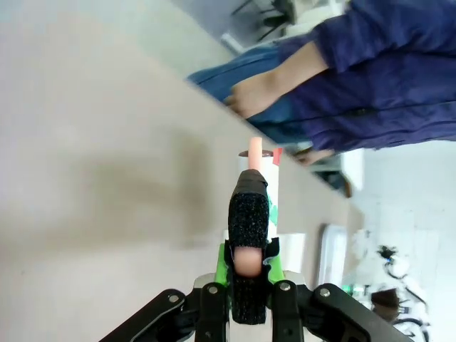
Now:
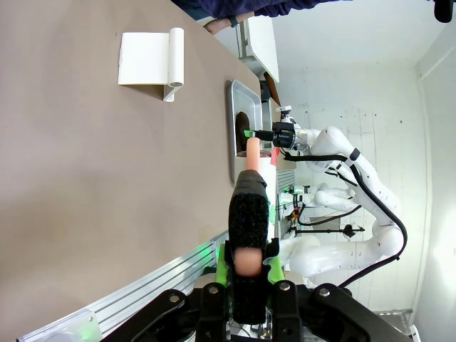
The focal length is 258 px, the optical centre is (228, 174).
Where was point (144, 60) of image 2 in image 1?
hidden
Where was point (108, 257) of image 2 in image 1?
out of view
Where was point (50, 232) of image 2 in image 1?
out of view
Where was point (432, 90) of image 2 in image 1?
out of view
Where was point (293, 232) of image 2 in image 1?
hidden
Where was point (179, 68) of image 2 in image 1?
hidden
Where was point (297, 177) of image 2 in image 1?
[359, 274]
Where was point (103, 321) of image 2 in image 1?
out of view
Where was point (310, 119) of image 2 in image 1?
[380, 211]
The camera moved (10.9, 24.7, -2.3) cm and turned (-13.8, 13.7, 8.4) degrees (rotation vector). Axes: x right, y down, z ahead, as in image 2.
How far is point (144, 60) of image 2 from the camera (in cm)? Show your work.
Match in image 1: hidden, so can't triangulate
Depth ≈ 39.5 cm
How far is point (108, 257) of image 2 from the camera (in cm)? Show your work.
Match in image 1: out of view, so can't triangulate
Depth ≈ 35.7 cm
